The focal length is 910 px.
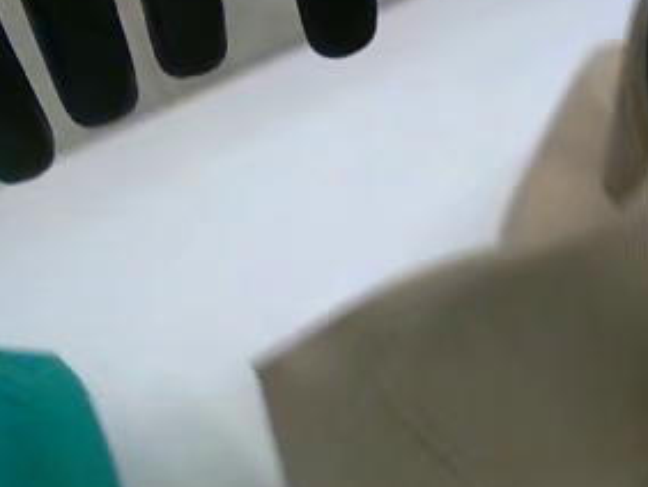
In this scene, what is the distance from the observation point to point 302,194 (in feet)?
1.473

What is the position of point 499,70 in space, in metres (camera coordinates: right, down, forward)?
(0.100, -0.098, 0.521)

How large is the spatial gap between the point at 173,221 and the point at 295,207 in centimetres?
7.6

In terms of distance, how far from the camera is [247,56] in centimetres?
73.6

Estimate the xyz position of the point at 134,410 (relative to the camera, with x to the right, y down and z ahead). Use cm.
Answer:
(-6.8, 6.0, 32.2)

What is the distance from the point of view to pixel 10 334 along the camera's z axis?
0.411 meters

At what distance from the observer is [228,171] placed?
52.0cm

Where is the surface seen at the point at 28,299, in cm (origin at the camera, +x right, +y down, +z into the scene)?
(-14.4, 2.8, 44.2)

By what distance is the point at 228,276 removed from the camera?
1.289ft

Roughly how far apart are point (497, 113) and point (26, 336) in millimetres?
252

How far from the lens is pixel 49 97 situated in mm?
679

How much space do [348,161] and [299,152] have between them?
4.4 cm

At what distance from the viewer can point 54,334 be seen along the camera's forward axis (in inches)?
15.63

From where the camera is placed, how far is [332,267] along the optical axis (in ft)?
1.208

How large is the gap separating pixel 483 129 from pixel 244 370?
19.3cm

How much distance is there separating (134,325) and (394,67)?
0.293 metres

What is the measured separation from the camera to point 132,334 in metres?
0.373
